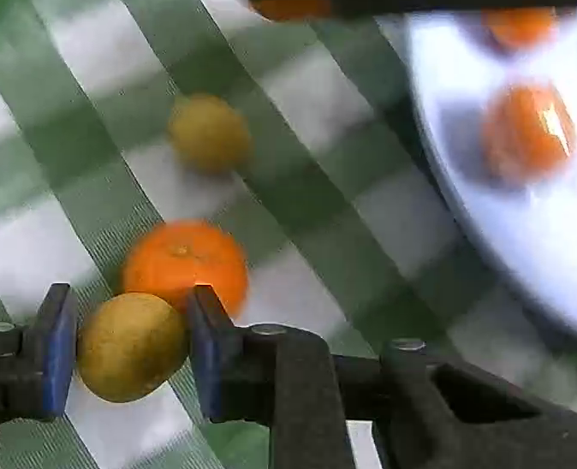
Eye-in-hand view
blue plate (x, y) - (x=571, y=252)
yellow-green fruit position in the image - (x=132, y=345)
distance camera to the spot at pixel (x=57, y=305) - 121 millimetres.
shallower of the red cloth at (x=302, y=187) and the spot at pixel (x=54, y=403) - Not in frame.
